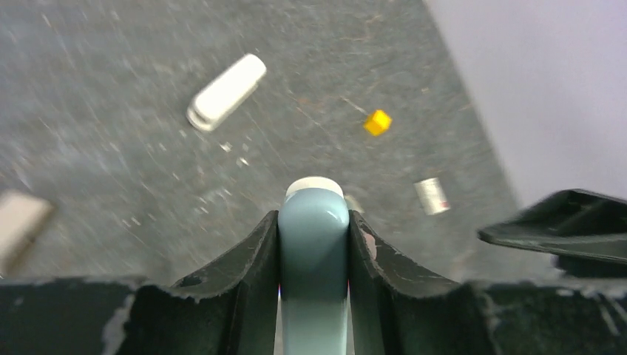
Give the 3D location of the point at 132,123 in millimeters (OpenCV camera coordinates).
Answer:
(-179, -53, 306)

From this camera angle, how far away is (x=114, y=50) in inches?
12.59

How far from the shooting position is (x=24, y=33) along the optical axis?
11.11 inches

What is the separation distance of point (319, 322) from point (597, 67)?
28.59 inches

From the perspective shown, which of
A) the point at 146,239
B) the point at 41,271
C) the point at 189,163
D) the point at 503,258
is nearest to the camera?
the point at 41,271

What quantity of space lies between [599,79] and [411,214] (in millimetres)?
450

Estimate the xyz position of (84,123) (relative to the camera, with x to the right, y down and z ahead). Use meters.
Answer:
(-0.210, -0.049, 0.284)

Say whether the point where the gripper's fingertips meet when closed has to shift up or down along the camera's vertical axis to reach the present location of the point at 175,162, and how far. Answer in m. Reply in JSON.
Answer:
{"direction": "up", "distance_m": 0.035}

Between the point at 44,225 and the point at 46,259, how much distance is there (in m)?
0.026

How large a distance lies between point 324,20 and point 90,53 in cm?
34.7

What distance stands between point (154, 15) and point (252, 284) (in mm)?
387

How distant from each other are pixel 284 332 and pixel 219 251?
195mm

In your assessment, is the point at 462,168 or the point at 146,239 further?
the point at 462,168

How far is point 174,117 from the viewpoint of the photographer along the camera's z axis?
0.331m

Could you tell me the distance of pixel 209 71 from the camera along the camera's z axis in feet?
1.221

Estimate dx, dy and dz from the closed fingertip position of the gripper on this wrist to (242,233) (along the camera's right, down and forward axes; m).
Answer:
(-0.077, 0.038, 0.181)

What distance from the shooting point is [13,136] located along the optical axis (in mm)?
253

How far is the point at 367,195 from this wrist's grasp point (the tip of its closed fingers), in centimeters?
30.4

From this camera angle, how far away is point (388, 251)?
0.316ft

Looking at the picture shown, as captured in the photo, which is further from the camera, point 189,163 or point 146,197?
point 189,163

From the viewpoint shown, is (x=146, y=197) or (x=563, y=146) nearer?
(x=146, y=197)

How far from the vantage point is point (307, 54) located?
474 mm

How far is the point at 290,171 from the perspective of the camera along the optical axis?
0.388 m

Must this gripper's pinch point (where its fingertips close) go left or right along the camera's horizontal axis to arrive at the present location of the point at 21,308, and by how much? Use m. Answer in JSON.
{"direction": "left", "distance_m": 0.029}

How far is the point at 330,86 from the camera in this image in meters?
0.479

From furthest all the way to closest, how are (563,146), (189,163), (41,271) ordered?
(563,146) → (189,163) → (41,271)

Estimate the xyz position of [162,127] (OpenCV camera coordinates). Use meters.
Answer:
(-0.158, -0.051, 0.321)
